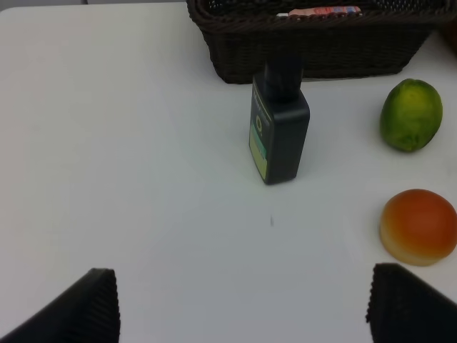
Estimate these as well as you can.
Sweeping across the image from its left edge, which of the pump bottle at (278, 121) or the peach-like fruit at (418, 226) would the gripper draw level with first?
The pump bottle.

Compared with the pump bottle at (278, 121), does the peach-like fruit at (418, 226) have more room between it and the photo's bottom edge?
No.

To slide the peach-like fruit at (418, 226) until it touches the pump bottle at (278, 121), which way, left or right, must the peach-like fruit at (418, 226) be pushed as seen in the image?
Left.

If the photo is cropped starting at the upper edge, would the green fruit at (411, 113) be removed before the peach-like fruit at (418, 226)?
Yes.

